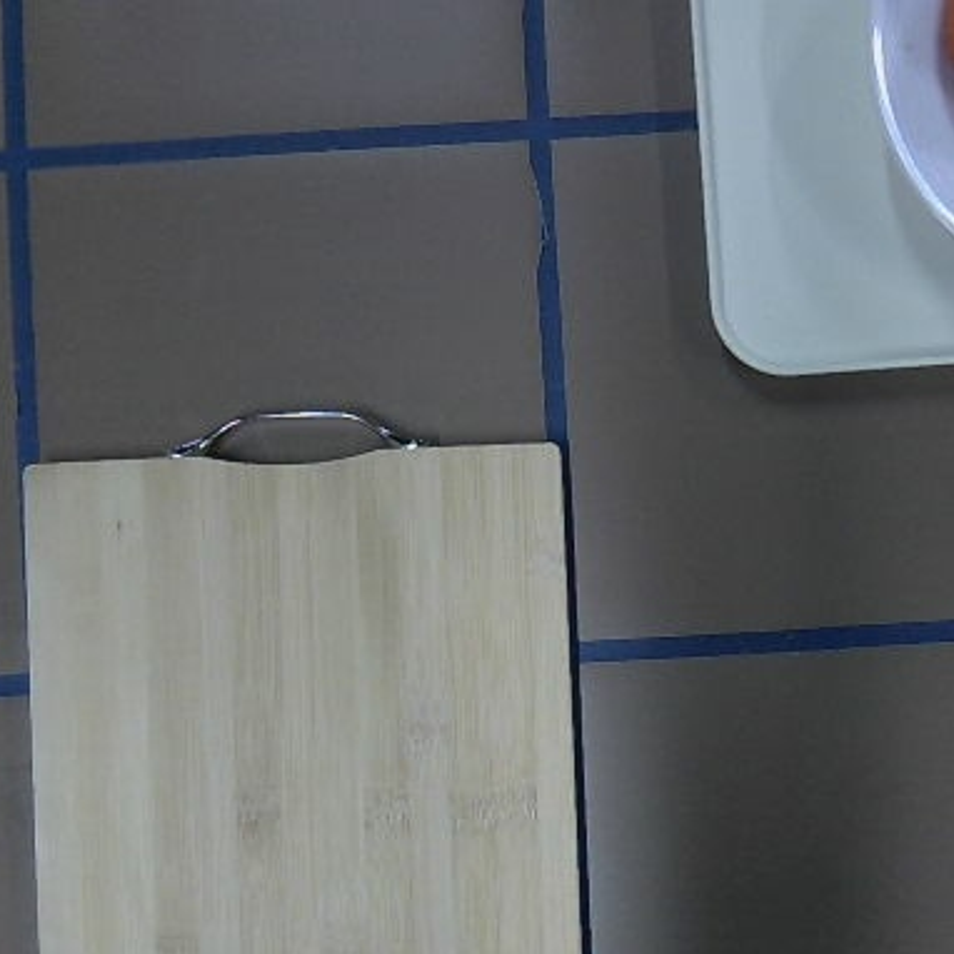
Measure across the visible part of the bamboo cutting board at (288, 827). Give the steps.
Actual size ≈ 24.3 cm
Endpoints: (35, 837), (572, 816)
Size in pixels = √((572 − 35)² + (837 − 816)²) = 537 px
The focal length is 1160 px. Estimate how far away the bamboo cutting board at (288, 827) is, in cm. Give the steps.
Distance = focal length × actual size / size in pixels = 1160 × 24.3 / 537 = 52.5 cm
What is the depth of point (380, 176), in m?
0.527
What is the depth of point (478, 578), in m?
0.520
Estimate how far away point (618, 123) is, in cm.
52.6
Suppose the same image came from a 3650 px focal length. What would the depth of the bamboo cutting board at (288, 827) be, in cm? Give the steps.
Distance = focal length × actual size / size in pixels = 3650 × 24.3 / 537 = 165.2 cm
